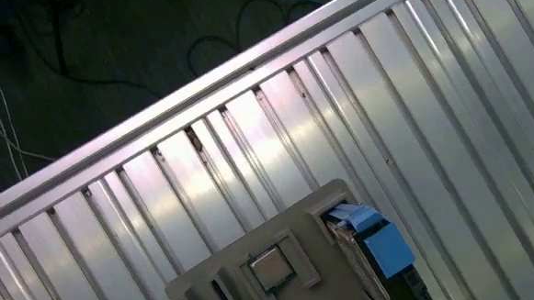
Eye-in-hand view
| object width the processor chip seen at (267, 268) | 3.2 cm |
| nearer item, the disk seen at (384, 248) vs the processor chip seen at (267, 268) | the disk |
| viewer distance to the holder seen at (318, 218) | 32.3 cm |
